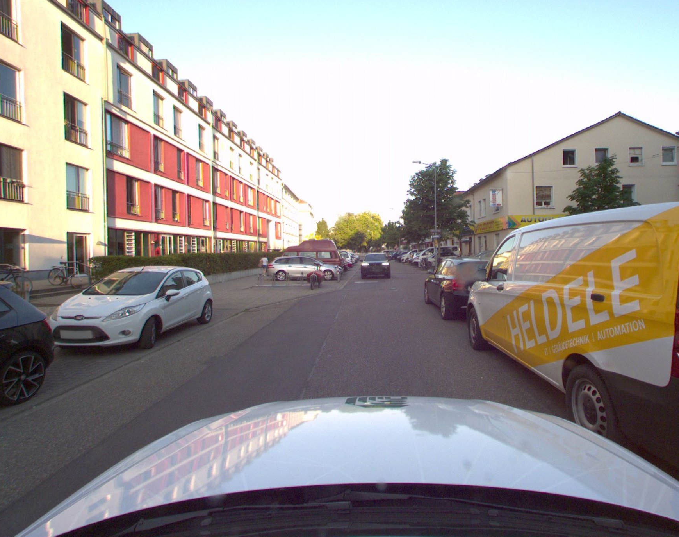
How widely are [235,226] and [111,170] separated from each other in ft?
67.6

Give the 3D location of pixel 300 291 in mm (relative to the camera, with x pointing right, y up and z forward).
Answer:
(-1604, -949, 16187)

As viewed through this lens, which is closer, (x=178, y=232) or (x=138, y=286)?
(x=138, y=286)

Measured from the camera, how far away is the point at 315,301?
511 inches

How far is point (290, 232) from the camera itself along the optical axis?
250 feet

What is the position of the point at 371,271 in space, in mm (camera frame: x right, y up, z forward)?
(1987, -172, 22415)

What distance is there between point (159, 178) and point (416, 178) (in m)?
20.8

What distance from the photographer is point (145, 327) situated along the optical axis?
7.26 m

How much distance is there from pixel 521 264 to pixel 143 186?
1111 inches

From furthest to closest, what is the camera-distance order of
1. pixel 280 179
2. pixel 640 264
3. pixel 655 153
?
pixel 280 179, pixel 655 153, pixel 640 264

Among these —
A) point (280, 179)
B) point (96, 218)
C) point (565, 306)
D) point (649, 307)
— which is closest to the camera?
point (649, 307)

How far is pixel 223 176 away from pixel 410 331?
37.8m

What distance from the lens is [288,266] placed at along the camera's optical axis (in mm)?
22645

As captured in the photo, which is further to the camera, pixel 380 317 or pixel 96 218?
pixel 96 218

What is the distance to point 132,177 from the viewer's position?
2583cm

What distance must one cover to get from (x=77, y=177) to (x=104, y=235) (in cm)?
344

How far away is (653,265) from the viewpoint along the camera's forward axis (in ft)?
7.00

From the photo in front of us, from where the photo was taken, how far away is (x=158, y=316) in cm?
784

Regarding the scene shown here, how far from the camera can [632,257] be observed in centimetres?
234

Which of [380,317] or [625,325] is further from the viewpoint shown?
[380,317]

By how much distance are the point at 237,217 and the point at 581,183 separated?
115 ft

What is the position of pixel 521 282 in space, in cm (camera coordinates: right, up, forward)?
(198, -15, 397)

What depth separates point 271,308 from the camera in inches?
479
